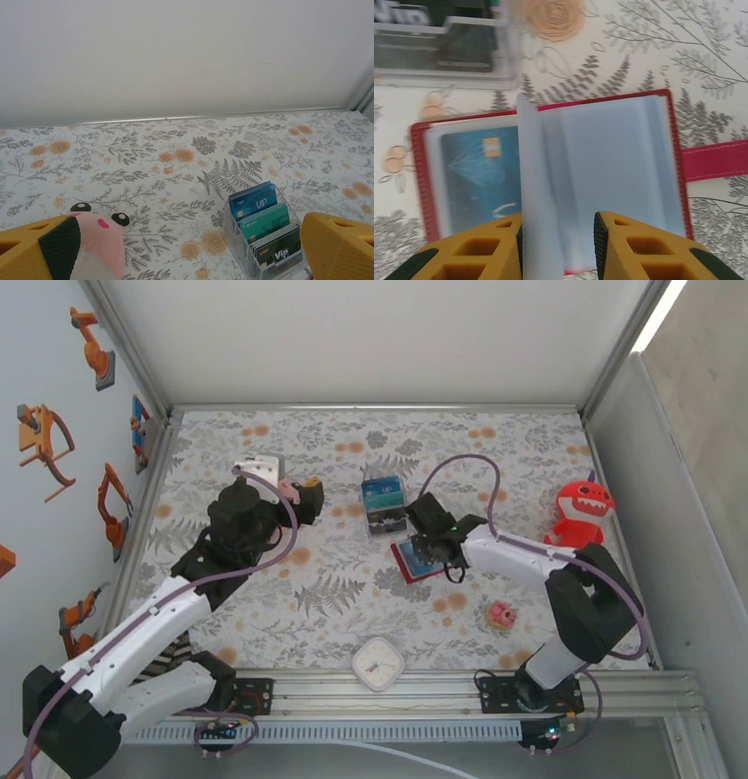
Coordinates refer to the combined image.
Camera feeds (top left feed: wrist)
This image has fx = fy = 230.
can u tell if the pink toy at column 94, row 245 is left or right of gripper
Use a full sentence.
The pink toy at column 94, row 245 is positioned to the gripper's left.
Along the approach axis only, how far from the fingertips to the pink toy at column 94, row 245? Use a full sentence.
Projected onto the approach axis, the distance from the fingertips to the pink toy at column 94, row 245 comes to 11.6 cm.
